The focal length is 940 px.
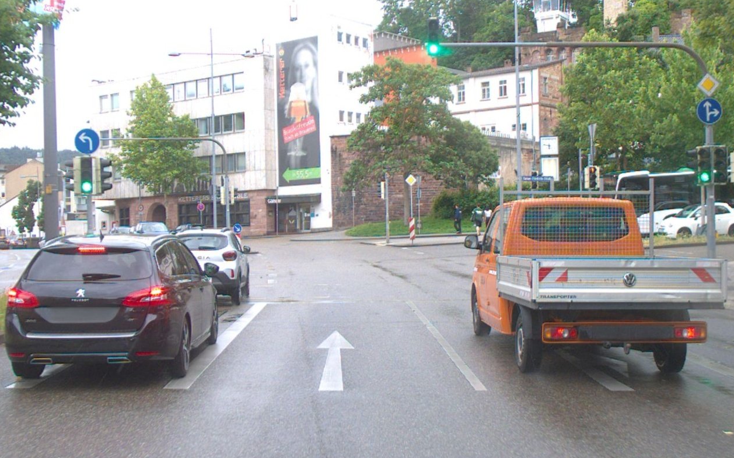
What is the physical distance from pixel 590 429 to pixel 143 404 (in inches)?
157

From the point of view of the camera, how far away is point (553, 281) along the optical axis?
28.8ft

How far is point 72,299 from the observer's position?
876cm

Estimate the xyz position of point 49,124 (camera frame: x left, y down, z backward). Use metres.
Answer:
(6.42, -2.00, -19.10)

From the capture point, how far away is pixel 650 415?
8364 mm

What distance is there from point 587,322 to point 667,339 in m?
1.52

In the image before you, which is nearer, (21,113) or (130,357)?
(130,357)

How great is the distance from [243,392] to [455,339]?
15.5ft

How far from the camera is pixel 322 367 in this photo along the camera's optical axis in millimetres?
10761

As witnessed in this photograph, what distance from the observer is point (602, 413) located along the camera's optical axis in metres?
8.59

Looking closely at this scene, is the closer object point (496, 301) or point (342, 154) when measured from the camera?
point (496, 301)

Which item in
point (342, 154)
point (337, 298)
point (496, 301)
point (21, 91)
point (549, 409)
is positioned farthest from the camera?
point (342, 154)

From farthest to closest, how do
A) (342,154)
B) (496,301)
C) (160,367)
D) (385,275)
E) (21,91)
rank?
(342,154) → (385,275) → (21,91) → (496,301) → (160,367)

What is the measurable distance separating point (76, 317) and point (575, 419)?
15.2ft

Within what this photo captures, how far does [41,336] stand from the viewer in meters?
8.79

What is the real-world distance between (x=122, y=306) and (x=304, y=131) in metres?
71.0

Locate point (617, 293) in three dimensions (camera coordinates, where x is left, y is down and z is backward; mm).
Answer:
(-2419, 600, -9077)

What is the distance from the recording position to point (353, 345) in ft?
40.7

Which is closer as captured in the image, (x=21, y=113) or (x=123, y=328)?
(x=123, y=328)

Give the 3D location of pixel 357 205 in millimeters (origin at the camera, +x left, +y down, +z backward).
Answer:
(800, -1771, -76284)

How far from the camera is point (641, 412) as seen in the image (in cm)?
850

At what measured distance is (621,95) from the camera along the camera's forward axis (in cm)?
4516

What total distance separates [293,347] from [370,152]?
52.8 m
